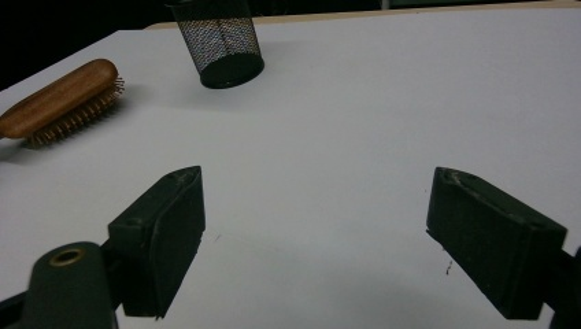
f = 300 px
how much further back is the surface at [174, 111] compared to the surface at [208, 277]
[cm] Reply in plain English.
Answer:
15.5 centimetres behind.
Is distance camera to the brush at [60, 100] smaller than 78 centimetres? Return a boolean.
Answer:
True
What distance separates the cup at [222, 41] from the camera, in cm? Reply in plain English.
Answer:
Roughly 31.3 centimetres.
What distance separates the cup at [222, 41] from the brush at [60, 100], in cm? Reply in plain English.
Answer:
Just about 18.4 centimetres.
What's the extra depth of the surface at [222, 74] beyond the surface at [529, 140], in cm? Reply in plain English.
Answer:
My estimate is 13.4 centimetres.
